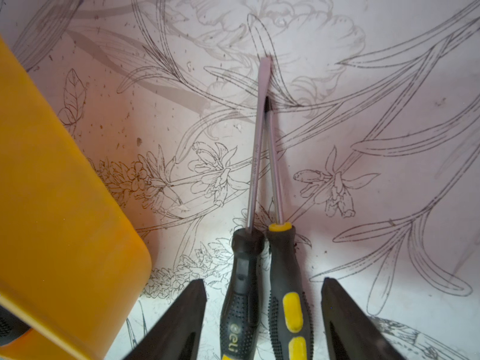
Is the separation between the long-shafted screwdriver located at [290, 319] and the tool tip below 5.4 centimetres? yes
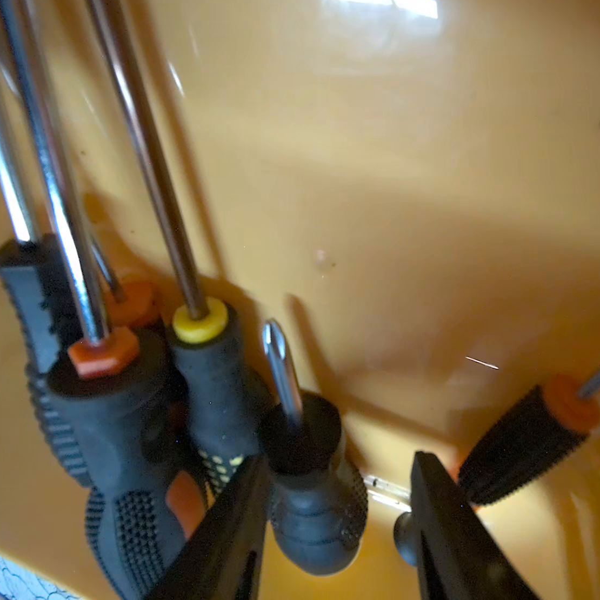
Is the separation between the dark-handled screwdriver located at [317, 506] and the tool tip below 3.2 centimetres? yes
